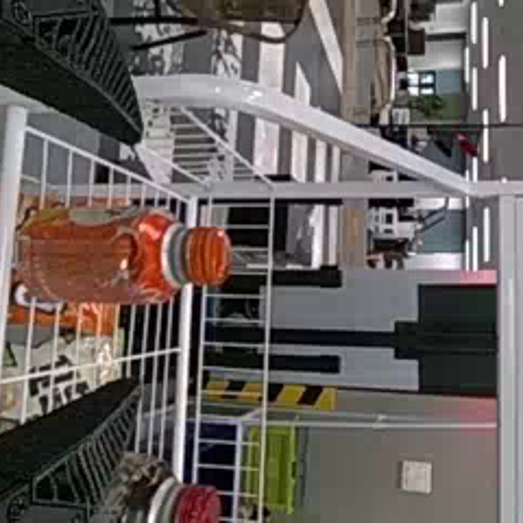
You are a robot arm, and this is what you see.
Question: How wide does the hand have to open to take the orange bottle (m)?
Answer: 0.061 m.

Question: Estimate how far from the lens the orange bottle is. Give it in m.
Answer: 0.285 m.

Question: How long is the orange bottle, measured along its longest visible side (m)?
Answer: 0.133 m.

